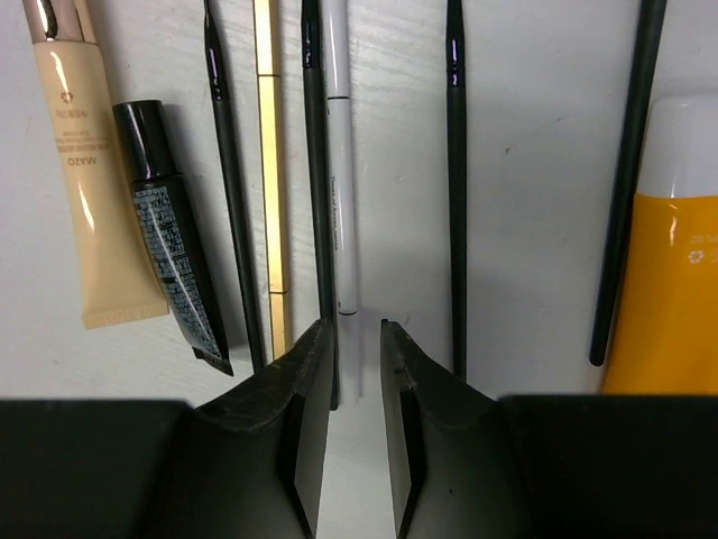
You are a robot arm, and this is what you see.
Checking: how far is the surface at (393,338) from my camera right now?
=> roughly 12.3 cm
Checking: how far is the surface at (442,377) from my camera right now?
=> roughly 9.2 cm
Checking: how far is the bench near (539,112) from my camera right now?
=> roughly 13.7 cm
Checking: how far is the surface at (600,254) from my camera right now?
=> roughly 14.8 cm
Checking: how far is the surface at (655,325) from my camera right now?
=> roughly 13.7 cm
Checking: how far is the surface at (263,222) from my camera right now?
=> roughly 15.8 cm
